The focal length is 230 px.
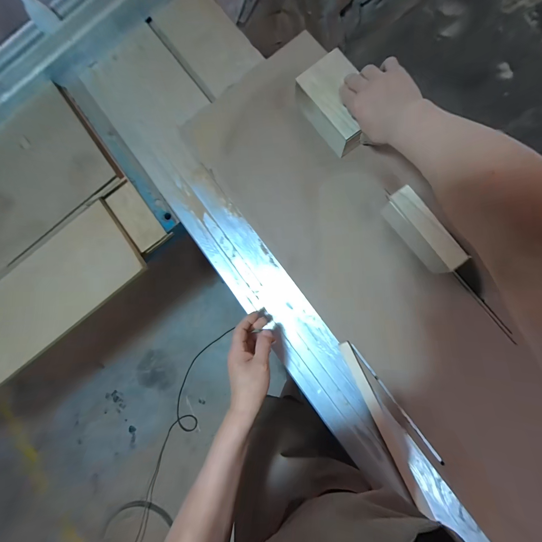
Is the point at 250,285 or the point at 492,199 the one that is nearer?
the point at 492,199

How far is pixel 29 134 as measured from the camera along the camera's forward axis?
54.0cm

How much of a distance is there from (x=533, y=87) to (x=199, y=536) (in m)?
0.938

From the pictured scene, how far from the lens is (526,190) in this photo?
0.585 feet

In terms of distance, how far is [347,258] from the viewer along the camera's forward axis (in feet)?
1.601

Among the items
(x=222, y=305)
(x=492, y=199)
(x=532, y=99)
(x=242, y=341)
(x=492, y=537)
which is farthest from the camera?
(x=222, y=305)

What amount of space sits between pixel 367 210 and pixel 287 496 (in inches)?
22.40

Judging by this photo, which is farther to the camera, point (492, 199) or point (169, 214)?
point (169, 214)

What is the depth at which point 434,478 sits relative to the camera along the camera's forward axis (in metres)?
0.429

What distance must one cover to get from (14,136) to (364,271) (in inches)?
32.97

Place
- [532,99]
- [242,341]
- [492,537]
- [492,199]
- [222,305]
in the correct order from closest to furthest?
[492,199] → [242,341] → [532,99] → [492,537] → [222,305]

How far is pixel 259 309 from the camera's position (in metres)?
0.494

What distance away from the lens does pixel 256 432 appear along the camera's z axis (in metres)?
0.683

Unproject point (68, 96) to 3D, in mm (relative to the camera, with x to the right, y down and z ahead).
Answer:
(-482, -416, 559)

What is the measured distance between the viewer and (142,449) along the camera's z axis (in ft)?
4.597

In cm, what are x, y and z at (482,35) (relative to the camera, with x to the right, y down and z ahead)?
(44.4, -49.4, 49.2)

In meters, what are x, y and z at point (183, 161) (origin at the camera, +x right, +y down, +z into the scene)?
(-0.198, -0.249, 0.533)

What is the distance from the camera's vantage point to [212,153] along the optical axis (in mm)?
523

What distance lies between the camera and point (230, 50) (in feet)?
1.777

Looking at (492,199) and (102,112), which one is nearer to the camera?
(492,199)

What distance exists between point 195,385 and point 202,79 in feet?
4.671

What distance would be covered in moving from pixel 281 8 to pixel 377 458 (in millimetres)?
2133

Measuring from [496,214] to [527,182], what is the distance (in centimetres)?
2.7
